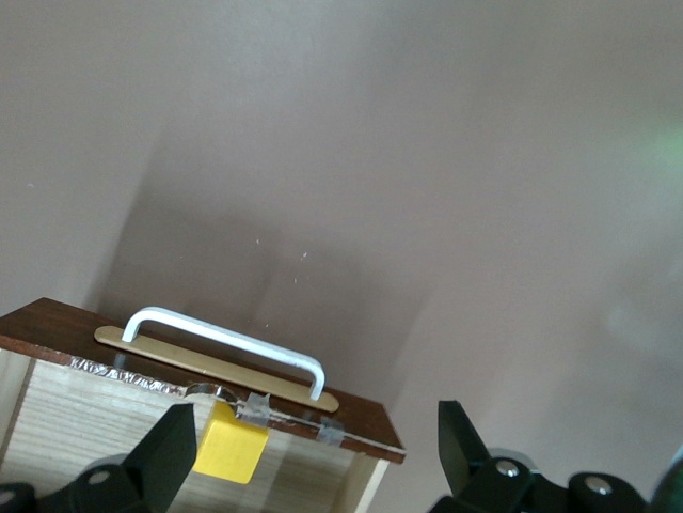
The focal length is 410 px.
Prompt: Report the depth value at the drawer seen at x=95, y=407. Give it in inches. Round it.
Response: 14 inches from the camera.

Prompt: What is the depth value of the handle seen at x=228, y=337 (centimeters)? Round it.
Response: Around 33 centimeters.

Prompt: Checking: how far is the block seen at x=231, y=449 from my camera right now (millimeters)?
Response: I'd estimate 328 millimeters.

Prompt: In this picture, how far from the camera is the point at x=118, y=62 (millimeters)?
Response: Somewhere near 406 millimeters.

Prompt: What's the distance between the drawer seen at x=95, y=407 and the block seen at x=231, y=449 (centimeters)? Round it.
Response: About 13 centimeters.

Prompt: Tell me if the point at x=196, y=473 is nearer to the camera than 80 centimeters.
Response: Yes.

